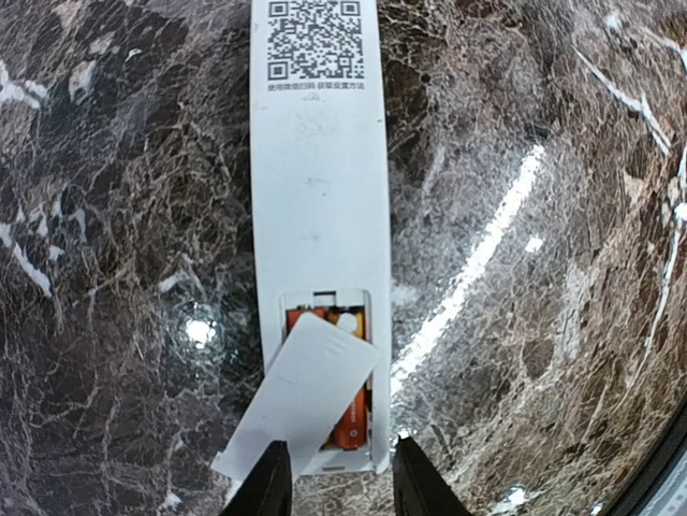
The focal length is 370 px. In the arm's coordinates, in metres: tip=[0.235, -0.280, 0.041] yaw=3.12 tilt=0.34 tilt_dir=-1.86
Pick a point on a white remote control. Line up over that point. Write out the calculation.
White remote control: at (319, 194)
Where the gripper would land: (340, 438)
Error right in the image: about -0.005 m
Error up in the image: about 0.070 m
Image right, in the arm's axes = (cos(yaw), sin(yaw)) = (cos(3.12), sin(3.12)) = (-1.000, 0.022)
Image up, in the arm's axes = (-sin(yaw), cos(yaw)) = (-0.022, -1.000)
Move = error right * image right + error up * image up = -0.005 * (-1.000, 0.022) + 0.070 * (-0.022, -1.000) = (0.003, -0.070) m
Target = tip + move = (0.235, -0.280) + (0.003, -0.070) = (0.238, -0.350) m
Length of the move = sqrt(0.003^2 + (-0.070)^2) = 0.070 m
Lined up before moving (within 0.02 m)? 0.070 >= 0.02, so no
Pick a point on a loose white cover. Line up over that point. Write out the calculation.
Loose white cover: at (295, 399)
Where the gripper would land: (340, 438)
Error right in the image: about -0.012 m
Error up in the image: about 0.016 m
Image right, in the arm's axes = (cos(yaw), sin(yaw)) = (cos(3.12), sin(3.12)) = (-1.000, 0.022)
Image up, in the arm's axes = (-sin(yaw), cos(yaw)) = (-0.022, -1.000)
Move = error right * image right + error up * image up = -0.012 * (-1.000, 0.022) + 0.016 * (-0.022, -1.000) = (0.012, -0.016) m
Target = tip + move = (0.235, -0.280) + (0.012, -0.016) = (0.247, -0.296) m
Length of the move = sqrt(0.012^2 + (-0.016)^2) = 0.02000 m
Lined up before moving (within 0.02 m)? 0.02000 >= 0.02, so no
